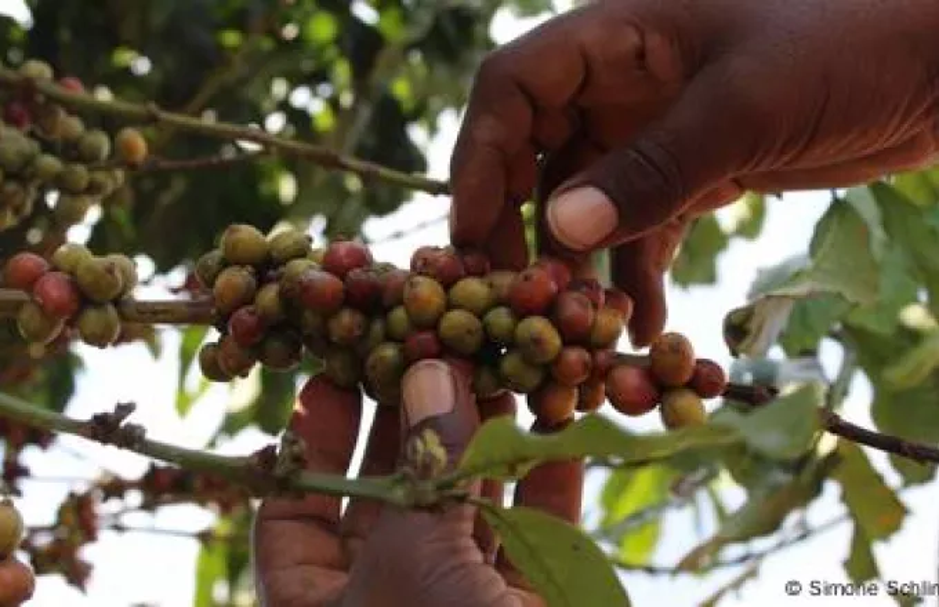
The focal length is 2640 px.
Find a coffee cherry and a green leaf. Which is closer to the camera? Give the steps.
Coffee cherry: pixel (385, 371), depth ≈ 62.1 cm
Green leaf: pixel (576, 443), depth ≈ 52.2 cm
Compare the depths: 52.2 < 62.1
Closer to the camera: green leaf
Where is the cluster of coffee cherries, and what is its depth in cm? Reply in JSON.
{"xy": [439, 320], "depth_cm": 62.2}
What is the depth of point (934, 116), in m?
0.722
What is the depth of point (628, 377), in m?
0.612
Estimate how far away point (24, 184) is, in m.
0.770
